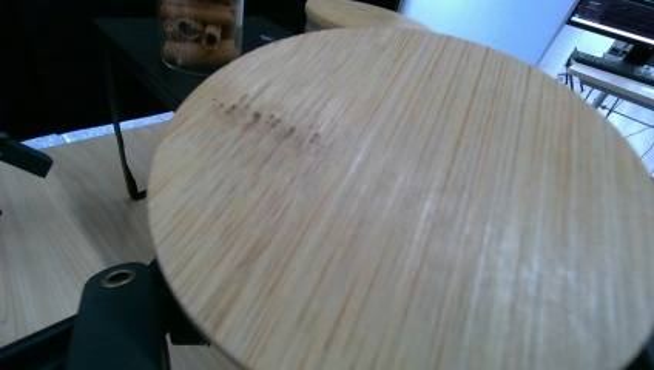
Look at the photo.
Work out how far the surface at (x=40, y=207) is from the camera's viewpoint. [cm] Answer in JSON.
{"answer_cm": 37}
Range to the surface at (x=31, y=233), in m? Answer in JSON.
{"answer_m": 0.34}
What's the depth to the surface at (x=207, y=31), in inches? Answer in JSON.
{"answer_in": 9}
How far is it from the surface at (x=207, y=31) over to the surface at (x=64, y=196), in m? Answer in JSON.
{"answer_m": 0.29}
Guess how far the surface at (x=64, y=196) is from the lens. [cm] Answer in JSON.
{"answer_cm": 38}
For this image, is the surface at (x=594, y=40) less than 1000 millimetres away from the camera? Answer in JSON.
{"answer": false}
